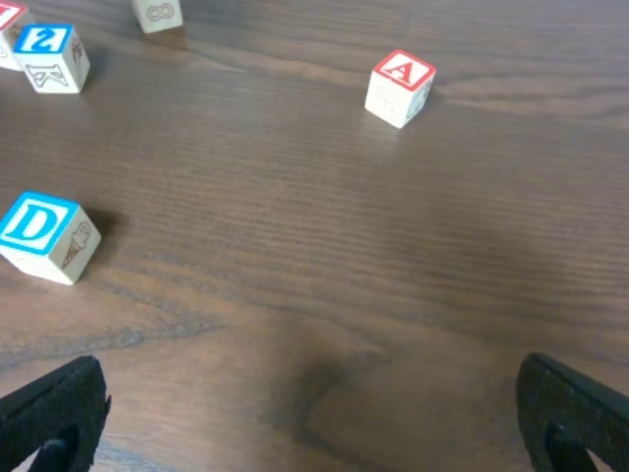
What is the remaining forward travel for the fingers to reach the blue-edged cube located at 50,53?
roughly 202mm
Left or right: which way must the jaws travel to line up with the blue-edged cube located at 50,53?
left
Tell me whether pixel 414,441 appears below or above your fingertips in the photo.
below
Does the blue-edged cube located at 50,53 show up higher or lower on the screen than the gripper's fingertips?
higher
